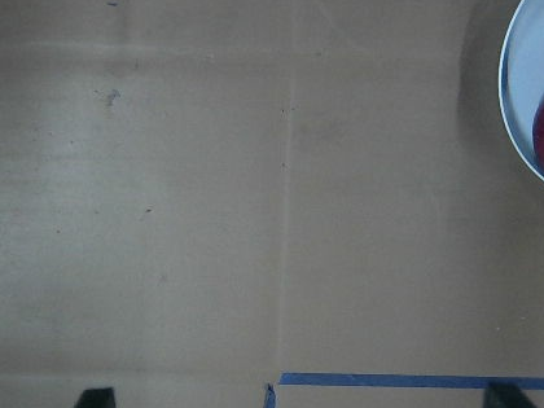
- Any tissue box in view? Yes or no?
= No
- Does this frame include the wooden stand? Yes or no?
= No
